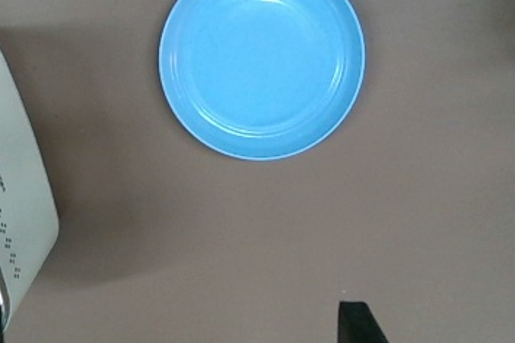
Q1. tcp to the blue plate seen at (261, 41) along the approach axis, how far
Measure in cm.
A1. about 40.2 centimeters

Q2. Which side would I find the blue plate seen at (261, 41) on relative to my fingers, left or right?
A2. right

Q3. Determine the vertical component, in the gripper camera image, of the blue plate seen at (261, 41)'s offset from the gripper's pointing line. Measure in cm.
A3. up 8.7 centimeters

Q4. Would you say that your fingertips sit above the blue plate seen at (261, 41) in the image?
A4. no

